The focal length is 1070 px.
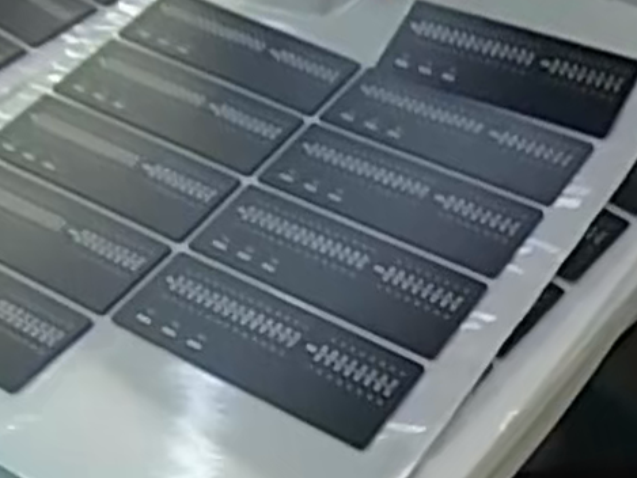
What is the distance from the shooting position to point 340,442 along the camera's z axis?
0.976ft

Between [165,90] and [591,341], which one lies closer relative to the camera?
[591,341]

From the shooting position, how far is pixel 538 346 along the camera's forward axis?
0.32 meters

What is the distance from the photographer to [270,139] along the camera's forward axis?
39.2cm

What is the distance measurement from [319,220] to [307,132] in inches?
1.85

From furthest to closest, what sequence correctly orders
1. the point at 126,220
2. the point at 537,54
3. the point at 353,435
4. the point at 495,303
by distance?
the point at 537,54 > the point at 126,220 > the point at 495,303 > the point at 353,435

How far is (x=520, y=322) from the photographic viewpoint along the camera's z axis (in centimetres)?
32.7

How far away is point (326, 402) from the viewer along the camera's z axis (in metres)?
0.31

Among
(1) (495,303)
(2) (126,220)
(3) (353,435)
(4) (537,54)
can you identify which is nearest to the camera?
(3) (353,435)

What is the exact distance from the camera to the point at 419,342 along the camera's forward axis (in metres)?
0.32

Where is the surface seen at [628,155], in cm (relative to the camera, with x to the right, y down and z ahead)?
(10.7, -2.8, 37.7)

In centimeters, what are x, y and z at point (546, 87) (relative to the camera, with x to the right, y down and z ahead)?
(8.3, -5.4, 39.8)

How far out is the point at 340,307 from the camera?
33.6 cm

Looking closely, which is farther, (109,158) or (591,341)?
(109,158)

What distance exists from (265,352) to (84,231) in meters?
0.08

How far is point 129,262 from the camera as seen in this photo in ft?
1.16

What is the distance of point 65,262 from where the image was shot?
1.161ft

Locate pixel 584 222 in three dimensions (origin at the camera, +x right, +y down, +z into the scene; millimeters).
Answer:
(88, -5, 357)

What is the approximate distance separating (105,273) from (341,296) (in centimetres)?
7.7

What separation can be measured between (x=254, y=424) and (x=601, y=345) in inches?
4.46

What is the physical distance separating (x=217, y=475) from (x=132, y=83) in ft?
0.61

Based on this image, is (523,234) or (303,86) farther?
(303,86)

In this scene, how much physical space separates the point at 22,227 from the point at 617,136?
0.21 metres
